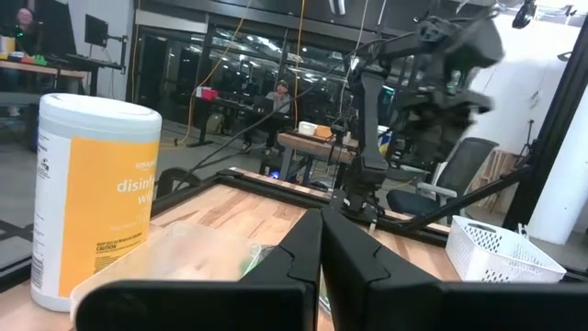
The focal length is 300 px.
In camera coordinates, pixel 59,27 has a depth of 3.21 m.
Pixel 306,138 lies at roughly 2.20 m from the camera.
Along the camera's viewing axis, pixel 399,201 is 2.28 m out.
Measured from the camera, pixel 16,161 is 2.74 m away.
